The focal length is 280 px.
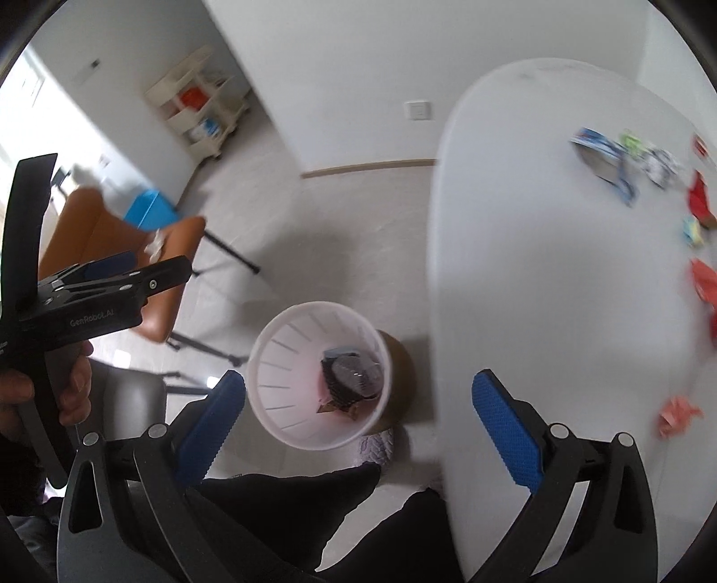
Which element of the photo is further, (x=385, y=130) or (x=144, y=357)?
(x=144, y=357)

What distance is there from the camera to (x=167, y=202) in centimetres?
153.7

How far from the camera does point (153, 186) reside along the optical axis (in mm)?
1392

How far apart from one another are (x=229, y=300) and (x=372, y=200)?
0.810 m

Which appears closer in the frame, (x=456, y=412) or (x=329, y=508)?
(x=456, y=412)

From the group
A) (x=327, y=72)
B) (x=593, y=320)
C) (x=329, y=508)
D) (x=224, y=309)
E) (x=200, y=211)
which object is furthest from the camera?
(x=200, y=211)

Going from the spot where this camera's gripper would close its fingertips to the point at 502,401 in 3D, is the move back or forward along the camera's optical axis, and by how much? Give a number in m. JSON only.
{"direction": "back", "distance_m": 0.047}

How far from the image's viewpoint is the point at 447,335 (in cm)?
19.4

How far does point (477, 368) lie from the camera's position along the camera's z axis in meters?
0.180

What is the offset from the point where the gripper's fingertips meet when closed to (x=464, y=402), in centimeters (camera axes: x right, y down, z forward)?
(7.4, 3.8, 4.5)

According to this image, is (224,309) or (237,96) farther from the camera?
(237,96)

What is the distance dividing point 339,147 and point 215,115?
1.314 metres

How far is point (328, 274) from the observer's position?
1.112 meters

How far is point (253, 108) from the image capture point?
6.431 ft

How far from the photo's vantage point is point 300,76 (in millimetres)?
797

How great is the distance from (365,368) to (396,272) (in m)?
0.542

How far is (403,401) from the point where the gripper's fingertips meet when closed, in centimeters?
72.5

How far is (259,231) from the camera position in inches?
51.41

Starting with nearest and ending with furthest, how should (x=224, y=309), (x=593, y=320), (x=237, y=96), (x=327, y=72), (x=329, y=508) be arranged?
(x=593, y=320) → (x=329, y=508) → (x=327, y=72) → (x=224, y=309) → (x=237, y=96)

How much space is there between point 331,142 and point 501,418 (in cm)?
131.6

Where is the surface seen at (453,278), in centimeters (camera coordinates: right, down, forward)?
(7.5, -1.4, 20.8)

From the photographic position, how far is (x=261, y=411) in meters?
0.423

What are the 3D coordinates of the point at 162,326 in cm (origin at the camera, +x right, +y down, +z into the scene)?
(-59.2, 9.1, 67.8)

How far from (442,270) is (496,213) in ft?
0.261

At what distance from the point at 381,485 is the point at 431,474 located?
0.174 m

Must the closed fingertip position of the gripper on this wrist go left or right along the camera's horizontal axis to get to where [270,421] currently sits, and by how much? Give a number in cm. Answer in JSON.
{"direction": "left", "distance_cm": 15.2}

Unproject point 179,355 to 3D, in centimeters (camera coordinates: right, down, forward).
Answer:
(-90.9, 30.2, 116.2)
